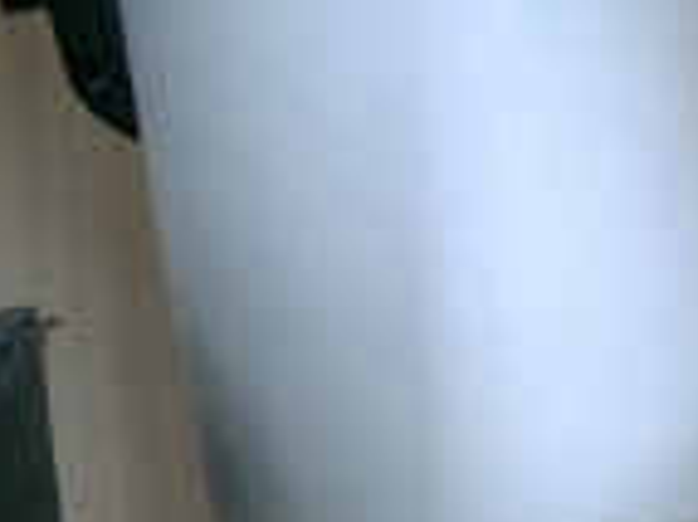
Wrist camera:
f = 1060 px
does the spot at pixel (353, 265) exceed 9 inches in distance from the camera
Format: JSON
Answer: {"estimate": false}
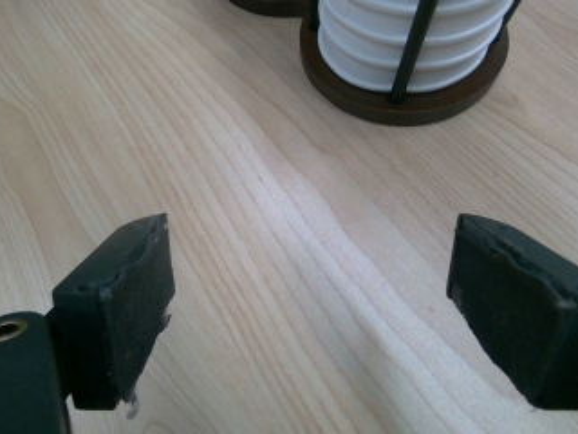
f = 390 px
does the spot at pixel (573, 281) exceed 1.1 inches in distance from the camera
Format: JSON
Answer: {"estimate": true}
